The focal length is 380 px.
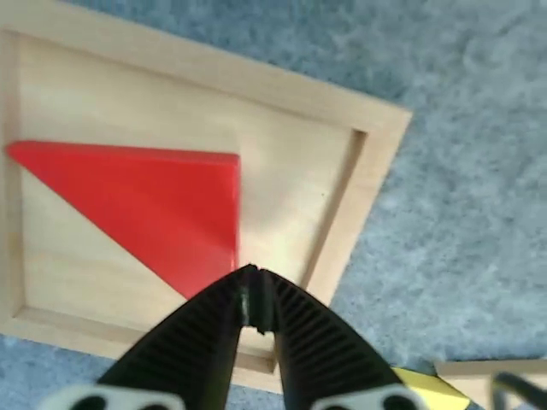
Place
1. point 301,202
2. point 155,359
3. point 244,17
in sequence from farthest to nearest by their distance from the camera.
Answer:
point 301,202 > point 244,17 > point 155,359

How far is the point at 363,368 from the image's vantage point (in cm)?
8.4

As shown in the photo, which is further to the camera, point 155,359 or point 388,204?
point 388,204

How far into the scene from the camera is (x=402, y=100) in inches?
4.42

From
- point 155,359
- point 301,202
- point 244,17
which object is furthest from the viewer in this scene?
point 301,202

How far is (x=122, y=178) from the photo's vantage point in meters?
0.120

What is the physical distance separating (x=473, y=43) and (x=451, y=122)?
22mm

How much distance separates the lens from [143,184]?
0.394 ft

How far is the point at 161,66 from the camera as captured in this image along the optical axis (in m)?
0.103

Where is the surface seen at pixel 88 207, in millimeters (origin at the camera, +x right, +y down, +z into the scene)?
(-63, 1, 125)

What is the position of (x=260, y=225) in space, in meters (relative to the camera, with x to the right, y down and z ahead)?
(-0.008, 0.007, 0.130)

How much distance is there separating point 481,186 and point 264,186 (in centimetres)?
6.9

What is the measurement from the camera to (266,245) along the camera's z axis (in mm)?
133

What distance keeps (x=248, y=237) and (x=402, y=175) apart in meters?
0.055

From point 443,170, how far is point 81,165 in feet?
0.367

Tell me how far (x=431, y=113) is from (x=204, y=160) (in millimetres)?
68

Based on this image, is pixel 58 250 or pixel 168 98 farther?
pixel 58 250

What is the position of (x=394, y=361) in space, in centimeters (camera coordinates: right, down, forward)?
(4.5, 6.4, 15.8)

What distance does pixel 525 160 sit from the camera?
0.119 meters

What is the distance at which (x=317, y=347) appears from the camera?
0.090 meters

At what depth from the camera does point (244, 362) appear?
15.3 centimetres
